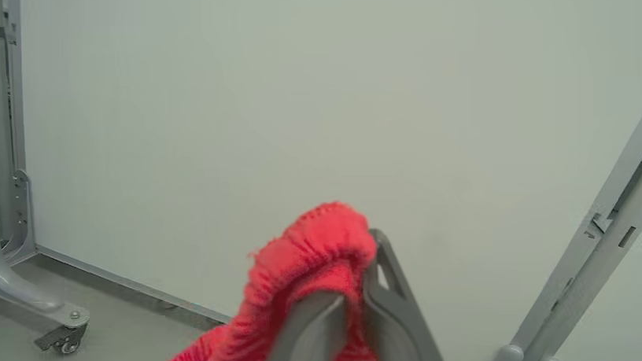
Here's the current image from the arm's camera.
Input: what is the distance from camera to the spot at column 10, row 108 minus the distance to the spot at column 638, row 14
(Unit: mm) Just the number.
Output: 247
Input: Let me know the depth of the spot at column 502, row 208. (Unit: mm) Just the number.
Output: 572
Input: Is the spot at column 499, row 66 or the spot at column 140, row 265 the nearer one?
Output: spot at column 499, row 66
